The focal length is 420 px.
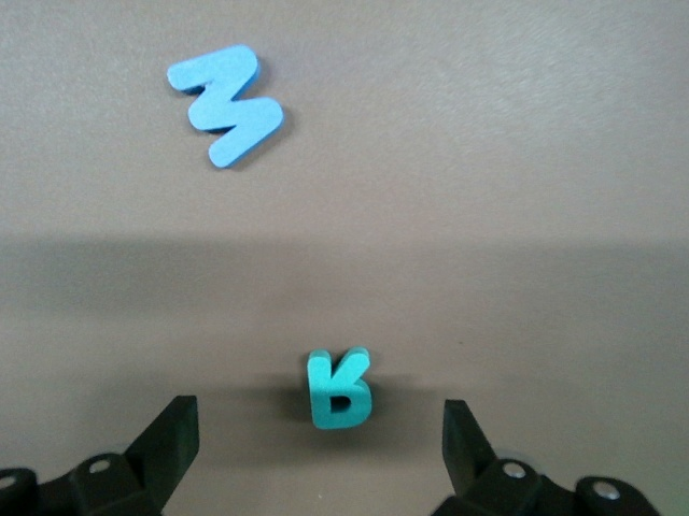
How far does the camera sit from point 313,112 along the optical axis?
0.510 feet

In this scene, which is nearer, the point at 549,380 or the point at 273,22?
the point at 273,22

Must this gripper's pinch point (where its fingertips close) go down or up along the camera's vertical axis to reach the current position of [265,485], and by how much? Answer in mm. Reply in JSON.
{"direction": "down", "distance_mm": 40}

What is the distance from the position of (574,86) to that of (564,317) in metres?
0.092

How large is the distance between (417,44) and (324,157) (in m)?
0.053

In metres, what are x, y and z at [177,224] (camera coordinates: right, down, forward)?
(-0.067, -0.015, 0.163)

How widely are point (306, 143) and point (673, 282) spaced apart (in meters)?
0.162

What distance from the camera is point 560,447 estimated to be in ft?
0.622

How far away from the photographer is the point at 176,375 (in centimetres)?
17.7

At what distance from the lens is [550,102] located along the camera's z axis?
0.157 metres

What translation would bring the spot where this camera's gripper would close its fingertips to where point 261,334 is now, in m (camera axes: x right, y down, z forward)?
(-0.026, -0.032, 0.010)

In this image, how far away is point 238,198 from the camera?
0.162 meters

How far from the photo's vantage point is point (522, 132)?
6.25 inches

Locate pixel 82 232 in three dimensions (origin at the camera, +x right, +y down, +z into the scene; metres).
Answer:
(-0.104, -0.012, 0.163)

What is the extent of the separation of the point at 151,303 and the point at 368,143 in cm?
10.9

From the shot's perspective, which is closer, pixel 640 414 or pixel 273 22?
pixel 273 22

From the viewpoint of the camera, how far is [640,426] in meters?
0.188

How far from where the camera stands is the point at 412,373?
7.08 inches

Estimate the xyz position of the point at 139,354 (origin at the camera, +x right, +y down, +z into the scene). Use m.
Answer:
(-0.088, 0.039, 0.175)

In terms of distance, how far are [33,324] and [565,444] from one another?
9.34 inches

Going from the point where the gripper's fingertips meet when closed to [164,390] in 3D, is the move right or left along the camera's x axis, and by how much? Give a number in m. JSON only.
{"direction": "left", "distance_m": 0.069}

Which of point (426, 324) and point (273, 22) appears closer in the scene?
point (273, 22)

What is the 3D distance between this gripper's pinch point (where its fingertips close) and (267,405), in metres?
0.030

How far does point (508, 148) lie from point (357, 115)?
0.195 ft

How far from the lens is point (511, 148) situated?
16.0 cm
